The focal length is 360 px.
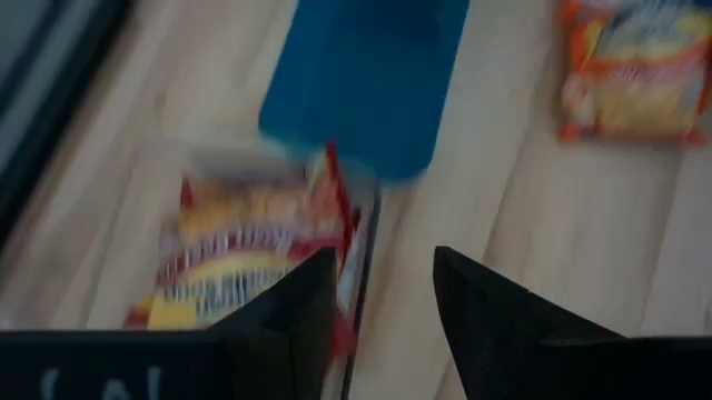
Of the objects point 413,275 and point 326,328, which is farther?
point 413,275

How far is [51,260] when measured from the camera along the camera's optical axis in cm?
29.7

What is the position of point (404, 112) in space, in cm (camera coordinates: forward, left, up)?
(31.8, -4.0, 8.0)

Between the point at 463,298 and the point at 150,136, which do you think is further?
the point at 150,136

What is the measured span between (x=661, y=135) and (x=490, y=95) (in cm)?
14.1

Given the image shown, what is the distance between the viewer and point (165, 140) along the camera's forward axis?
1.025 ft

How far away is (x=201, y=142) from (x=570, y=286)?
334mm

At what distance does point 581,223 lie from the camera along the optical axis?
1.000ft

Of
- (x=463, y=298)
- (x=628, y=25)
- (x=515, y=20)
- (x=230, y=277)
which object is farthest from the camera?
(x=515, y=20)

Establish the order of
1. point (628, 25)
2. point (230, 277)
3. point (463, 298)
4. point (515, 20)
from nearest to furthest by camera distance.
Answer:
1. point (463, 298)
2. point (230, 277)
3. point (628, 25)
4. point (515, 20)

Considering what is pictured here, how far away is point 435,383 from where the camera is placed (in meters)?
0.284

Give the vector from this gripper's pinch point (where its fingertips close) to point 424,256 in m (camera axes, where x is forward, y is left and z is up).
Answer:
(0.190, -0.044, -0.025)

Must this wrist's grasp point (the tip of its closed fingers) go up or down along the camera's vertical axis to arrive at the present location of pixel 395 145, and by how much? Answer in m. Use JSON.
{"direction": "up", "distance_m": 0.070}

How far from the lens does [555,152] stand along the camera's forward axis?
315 millimetres

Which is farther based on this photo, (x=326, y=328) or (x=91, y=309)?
(x=91, y=309)

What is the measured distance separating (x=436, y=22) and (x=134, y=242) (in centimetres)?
33.1

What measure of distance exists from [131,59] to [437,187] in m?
0.298

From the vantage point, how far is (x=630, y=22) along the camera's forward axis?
0.896 feet

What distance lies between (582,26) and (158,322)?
1.282ft

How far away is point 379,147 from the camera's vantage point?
0.311 meters

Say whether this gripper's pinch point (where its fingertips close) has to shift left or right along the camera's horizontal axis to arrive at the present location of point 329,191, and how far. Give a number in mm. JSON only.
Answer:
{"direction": "left", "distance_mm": 29}

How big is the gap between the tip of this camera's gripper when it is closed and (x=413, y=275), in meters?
0.195

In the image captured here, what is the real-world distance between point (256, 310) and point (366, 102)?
27.8 cm

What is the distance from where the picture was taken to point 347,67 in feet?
1.071

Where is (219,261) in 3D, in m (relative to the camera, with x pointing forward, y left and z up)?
(0.218, 0.085, -0.035)

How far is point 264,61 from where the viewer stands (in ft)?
1.073

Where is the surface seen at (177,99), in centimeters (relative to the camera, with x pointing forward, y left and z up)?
(31.8, 16.1, 9.3)
